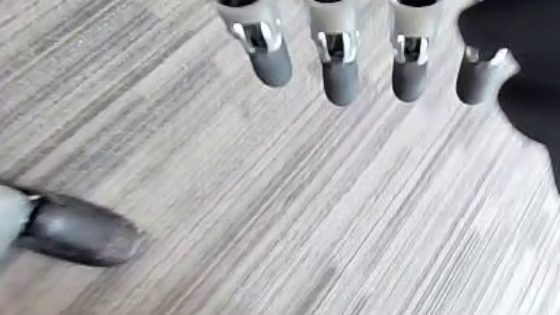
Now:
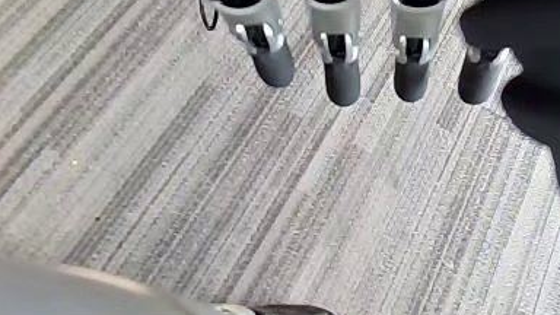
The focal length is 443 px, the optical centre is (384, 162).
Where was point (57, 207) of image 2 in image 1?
out of view
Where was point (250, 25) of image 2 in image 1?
on the gripper
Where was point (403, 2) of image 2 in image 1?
on the gripper
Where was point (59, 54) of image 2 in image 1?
out of view
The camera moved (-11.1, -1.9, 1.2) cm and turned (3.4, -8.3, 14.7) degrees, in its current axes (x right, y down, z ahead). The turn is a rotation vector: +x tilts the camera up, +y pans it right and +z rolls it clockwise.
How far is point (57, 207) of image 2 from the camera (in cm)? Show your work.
Same point in image 1: out of view, so can't triangulate
Estimated depth ≈ 46.4 cm
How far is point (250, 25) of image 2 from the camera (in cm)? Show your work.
Same point in image 1: it moves with the camera, so can't triangulate
Estimated depth ≈ 13.2 cm
